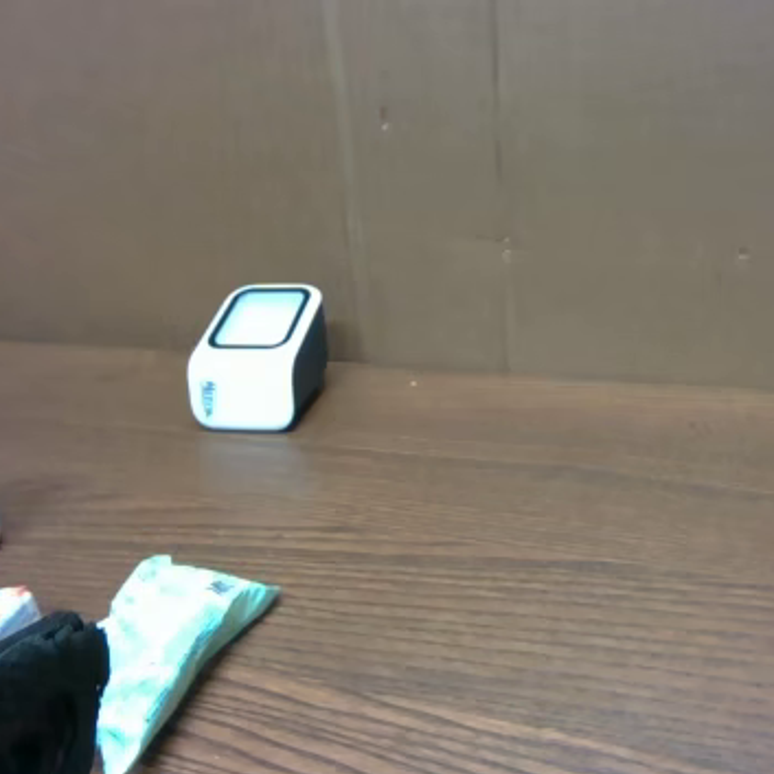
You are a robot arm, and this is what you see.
> If the gripper moves 80 mm forward, will its fingertips undershoot the teal packet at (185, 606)?
Yes
> Moving left or right — which one takes the gripper away from the teal packet?
right
